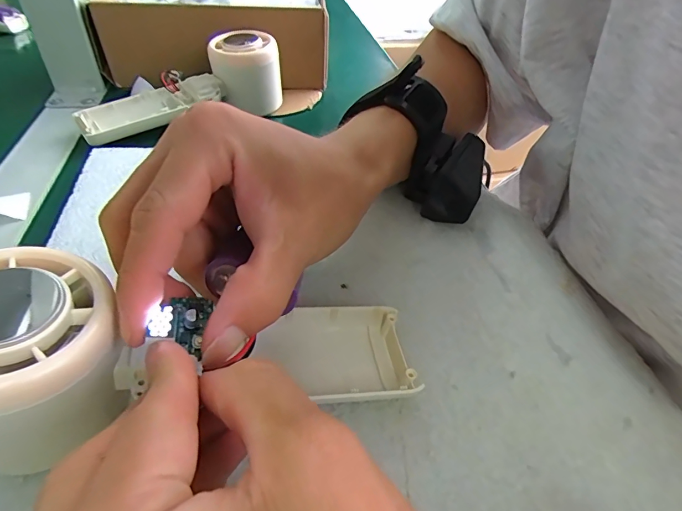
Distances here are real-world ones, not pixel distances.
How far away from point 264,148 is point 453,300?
0.12 meters

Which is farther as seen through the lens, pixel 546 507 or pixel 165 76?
pixel 165 76

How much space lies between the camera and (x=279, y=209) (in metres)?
0.15

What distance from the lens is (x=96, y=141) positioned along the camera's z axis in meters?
0.30

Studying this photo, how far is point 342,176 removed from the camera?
172 millimetres

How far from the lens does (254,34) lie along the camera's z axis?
0.35 metres

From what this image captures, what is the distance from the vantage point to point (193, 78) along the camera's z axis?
34.3cm

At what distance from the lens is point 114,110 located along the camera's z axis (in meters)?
0.33

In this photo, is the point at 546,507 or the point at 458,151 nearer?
the point at 546,507

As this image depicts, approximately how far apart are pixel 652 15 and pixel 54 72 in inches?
16.41

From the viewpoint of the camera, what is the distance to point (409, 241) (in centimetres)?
24.7

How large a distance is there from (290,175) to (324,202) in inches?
0.66

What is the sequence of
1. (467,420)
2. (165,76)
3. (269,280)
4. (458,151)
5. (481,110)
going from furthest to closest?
(165,76), (481,110), (458,151), (467,420), (269,280)

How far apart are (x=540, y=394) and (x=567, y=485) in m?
0.04

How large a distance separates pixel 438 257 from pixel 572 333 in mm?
77

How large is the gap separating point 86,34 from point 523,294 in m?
0.39

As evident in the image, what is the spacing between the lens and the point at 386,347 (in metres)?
0.19

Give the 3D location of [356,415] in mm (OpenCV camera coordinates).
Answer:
(6, 64, 167)

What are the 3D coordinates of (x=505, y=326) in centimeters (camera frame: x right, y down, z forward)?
(7.9, 3.4, 20.2)

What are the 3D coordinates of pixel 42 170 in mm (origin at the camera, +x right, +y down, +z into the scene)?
(-211, -60, 295)

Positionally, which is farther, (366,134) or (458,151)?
(458,151)

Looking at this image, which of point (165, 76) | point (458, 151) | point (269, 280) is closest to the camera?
point (269, 280)

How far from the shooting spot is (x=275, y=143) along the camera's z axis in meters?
0.15
